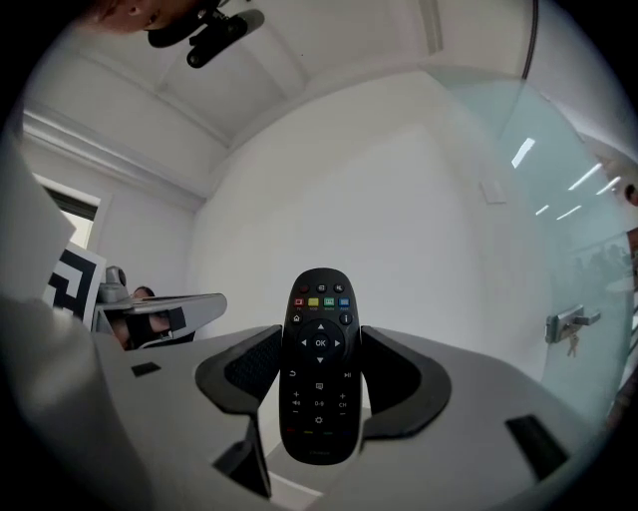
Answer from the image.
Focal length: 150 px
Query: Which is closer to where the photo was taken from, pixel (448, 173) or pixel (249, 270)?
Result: Pixel (448, 173)
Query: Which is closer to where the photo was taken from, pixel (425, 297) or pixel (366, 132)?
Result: Pixel (425, 297)
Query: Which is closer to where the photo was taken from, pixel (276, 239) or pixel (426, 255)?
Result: Pixel (426, 255)
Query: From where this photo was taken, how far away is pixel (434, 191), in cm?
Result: 42.8 cm
